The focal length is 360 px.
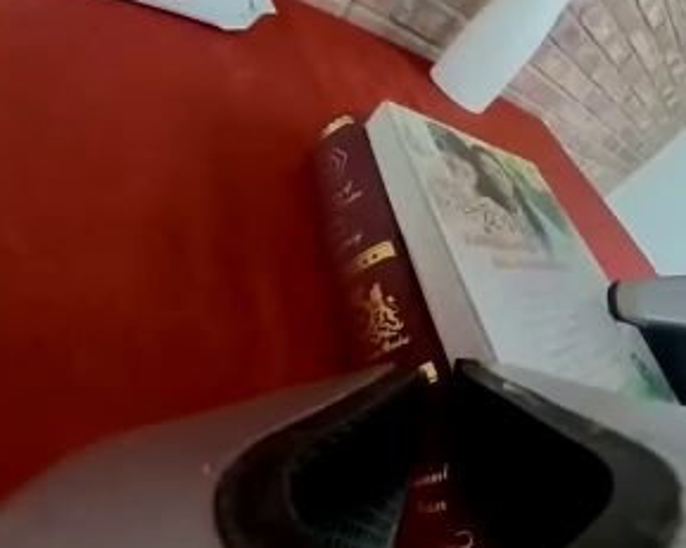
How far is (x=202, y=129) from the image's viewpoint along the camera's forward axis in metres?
0.180

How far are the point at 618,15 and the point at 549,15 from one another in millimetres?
328

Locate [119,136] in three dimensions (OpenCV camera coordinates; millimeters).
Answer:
(-106, -58, 153)

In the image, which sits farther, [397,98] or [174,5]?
[397,98]

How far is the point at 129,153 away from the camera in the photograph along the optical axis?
152 millimetres

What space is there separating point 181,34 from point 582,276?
11.50 inches

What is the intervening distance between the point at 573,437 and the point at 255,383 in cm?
10.5

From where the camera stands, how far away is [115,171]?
0.145 m

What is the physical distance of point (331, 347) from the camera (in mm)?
155

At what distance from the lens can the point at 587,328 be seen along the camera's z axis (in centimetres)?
14.1

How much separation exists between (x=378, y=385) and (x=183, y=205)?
0.369 ft

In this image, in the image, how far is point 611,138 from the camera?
0.814m

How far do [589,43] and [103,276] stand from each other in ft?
2.526

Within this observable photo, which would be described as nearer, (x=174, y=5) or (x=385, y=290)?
(x=385, y=290)

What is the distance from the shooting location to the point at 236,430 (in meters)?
0.082

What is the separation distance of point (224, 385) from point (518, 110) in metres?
0.661

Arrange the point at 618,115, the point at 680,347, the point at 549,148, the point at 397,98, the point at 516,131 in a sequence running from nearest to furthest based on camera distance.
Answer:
the point at 680,347
the point at 397,98
the point at 516,131
the point at 549,148
the point at 618,115

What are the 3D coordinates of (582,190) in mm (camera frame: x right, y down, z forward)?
(395, -126, 496)

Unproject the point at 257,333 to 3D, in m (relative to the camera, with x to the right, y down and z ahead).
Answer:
(-0.033, 0.023, 0.145)

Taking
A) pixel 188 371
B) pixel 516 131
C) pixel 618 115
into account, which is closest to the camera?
pixel 188 371

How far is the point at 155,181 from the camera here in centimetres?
15.3

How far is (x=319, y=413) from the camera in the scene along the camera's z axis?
0.086m

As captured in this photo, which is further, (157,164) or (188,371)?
(157,164)
